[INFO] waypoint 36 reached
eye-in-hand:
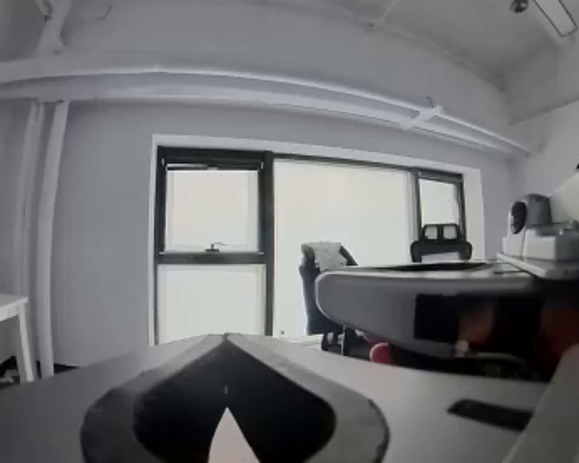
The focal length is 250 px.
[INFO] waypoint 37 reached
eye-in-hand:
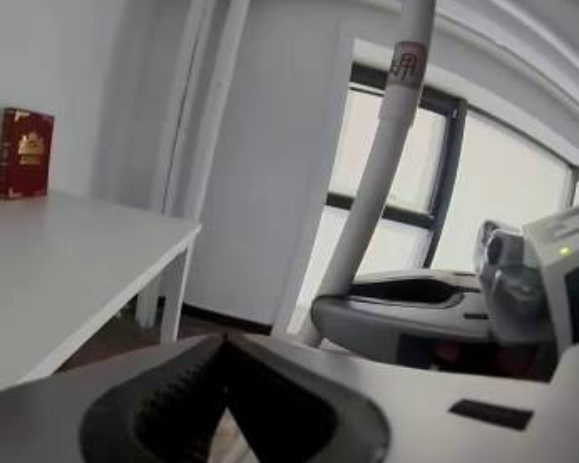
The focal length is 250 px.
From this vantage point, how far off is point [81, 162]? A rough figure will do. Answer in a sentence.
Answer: The distance from the camera to point [81, 162] is 0.8 m.
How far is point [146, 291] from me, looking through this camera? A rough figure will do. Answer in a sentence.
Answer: From where the picture was taken, point [146, 291] is about 1.2 m away.
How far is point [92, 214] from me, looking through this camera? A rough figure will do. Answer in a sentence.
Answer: The distance from the camera to point [92, 214] is 0.6 m.
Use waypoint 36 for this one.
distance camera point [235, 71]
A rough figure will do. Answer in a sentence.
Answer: The camera sees point [235, 71] at a depth of 1.2 m.
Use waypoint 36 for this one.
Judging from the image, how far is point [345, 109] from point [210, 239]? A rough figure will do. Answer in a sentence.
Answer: The real-world distance between point [345, 109] and point [210, 239] is approximately 1.4 m.
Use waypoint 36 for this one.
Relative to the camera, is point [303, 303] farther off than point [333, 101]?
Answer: yes
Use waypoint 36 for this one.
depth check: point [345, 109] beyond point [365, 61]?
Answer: no
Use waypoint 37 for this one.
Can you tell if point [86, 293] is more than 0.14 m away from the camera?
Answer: yes
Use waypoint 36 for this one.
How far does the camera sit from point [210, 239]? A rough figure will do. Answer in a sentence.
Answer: From where the picture was taken, point [210, 239] is about 2.0 m away.
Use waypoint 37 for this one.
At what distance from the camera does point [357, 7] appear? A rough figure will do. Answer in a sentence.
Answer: The depth at point [357, 7] is 1.1 m.
